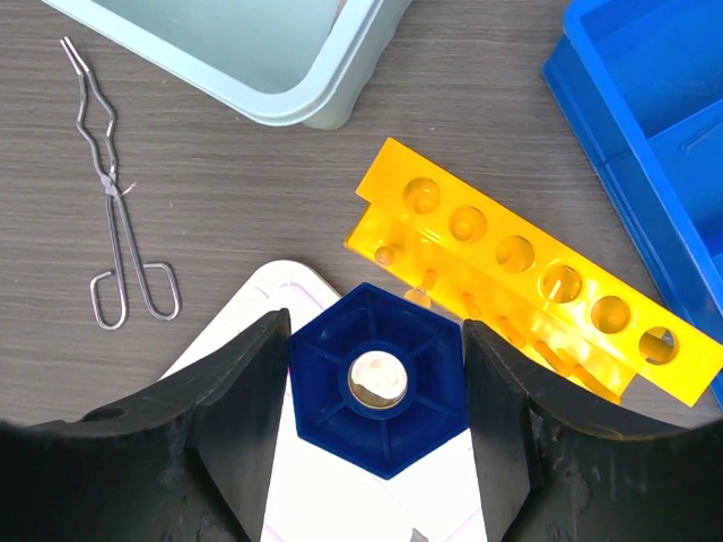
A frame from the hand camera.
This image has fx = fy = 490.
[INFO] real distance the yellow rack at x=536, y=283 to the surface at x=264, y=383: 201 millimeters
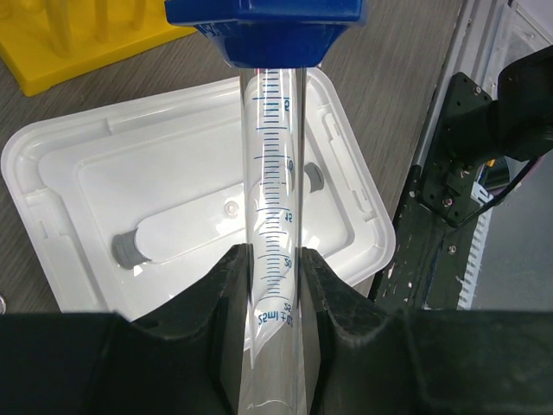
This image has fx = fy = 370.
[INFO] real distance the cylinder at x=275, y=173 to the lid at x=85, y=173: 226 millimeters
